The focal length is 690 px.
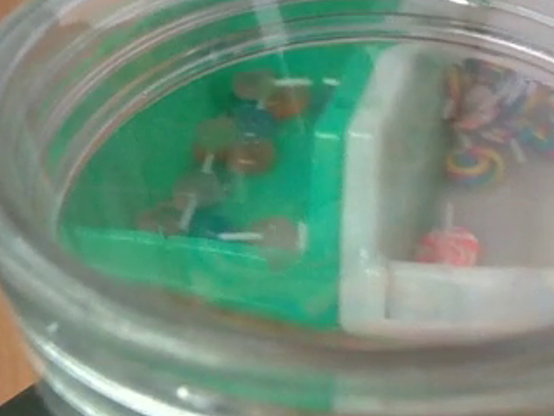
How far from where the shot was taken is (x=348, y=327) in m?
0.206

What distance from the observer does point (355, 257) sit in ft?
0.674

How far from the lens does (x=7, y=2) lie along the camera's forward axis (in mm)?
557

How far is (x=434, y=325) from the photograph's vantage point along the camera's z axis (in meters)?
0.198

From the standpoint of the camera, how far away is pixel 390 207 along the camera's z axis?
0.215 meters
